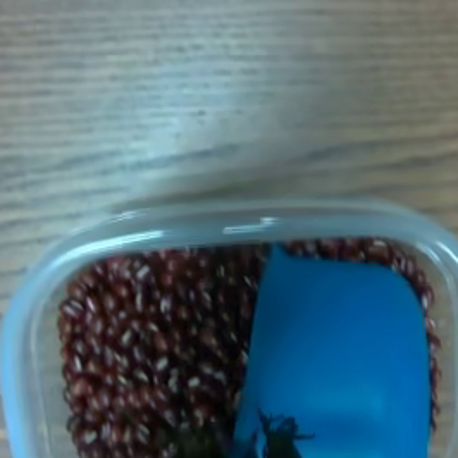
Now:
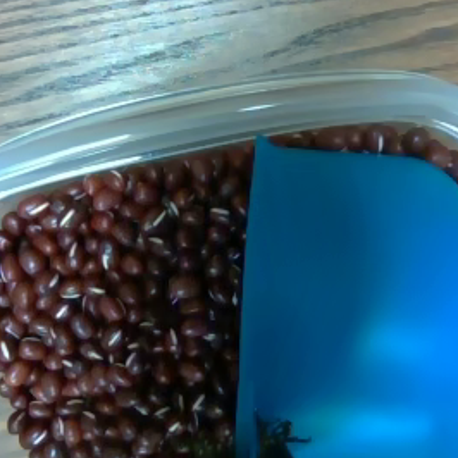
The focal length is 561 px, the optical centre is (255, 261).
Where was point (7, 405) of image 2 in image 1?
[68, 410]
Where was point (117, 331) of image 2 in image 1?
[165, 359]
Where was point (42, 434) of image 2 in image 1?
[91, 435]
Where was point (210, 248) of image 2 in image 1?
[239, 304]
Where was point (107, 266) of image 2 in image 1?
[164, 310]
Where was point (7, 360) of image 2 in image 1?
[79, 373]
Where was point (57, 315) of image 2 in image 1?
[122, 342]
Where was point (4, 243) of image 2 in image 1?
[89, 285]
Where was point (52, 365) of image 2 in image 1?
[108, 381]
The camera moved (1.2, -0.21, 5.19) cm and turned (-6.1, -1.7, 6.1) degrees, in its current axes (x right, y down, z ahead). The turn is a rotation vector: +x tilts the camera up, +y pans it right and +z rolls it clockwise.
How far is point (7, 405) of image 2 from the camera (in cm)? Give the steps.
Match in image 1: (68, 410)
Lens distortion: small
Corrected for the turn = (68, 410) rotated by (6.1, 1.7, -6.1) degrees = (104, 364)
Parallax in x = 104 - 7 = 97 px
Pixels from centre = 104 - 255 = -151 px
Depth = (focal length * move right - pixels from centre * move ahead) / parallax = (561 * 1.2 - (-151) * 5.19) / 97 = (673.2 - (-783.69)) / 97 = 1456.89 / 97 = 15.0 cm
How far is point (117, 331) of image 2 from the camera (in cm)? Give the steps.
Match in image 1: (165, 359)
Lens distortion: small
Corrected for the turn = (165, 359) rotated by (6.1, 1.7, -6.1) degrees = (191, 306)
Parallax in x = 191 - 117 = 74 px
Pixels from centre = 191 - 255 = -64 px
Depth = (focal length * move right - pixels from centre * move ahead) / parallax = (561 * 1.2 - (-64) * 5.19) / 74 = (673.2 - (-332.16)) / 74 = 1005.36 / 74 = 13.6 cm
